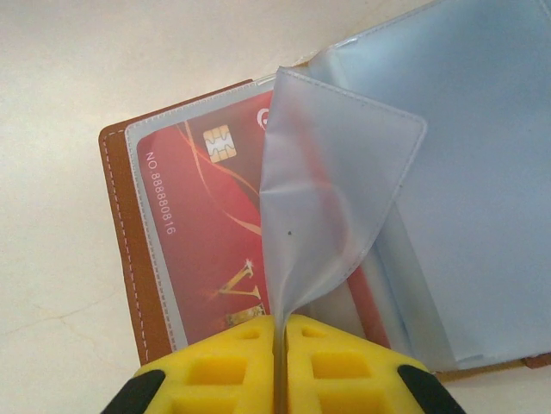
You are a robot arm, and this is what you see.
[request] From the camera, how far is the card holder at [125, 259] (metres)? Round it. Reply in plain English.
[reply] Its depth is about 0.11 m.
[request] hey which is further back, point [383, 116] or point [42, 285]
Reply in plain English.
[reply] Point [42, 285].
[request] need distance the card holder at [125, 259] to point [535, 190]
Use metres. Round it. Reply in plain English.
[reply] Best guess: 0.12 m.
[request] What distance separates the pale table at [69, 69] from the camera (metres)? Round it. Reply in plain English.
[reply] 0.14 m, roughly.
[request] Checking: how far is point [133, 186] from the pale table at [69, 69] (metres)? Round it. Reply in plain English.
[reply] Around 0.06 m.
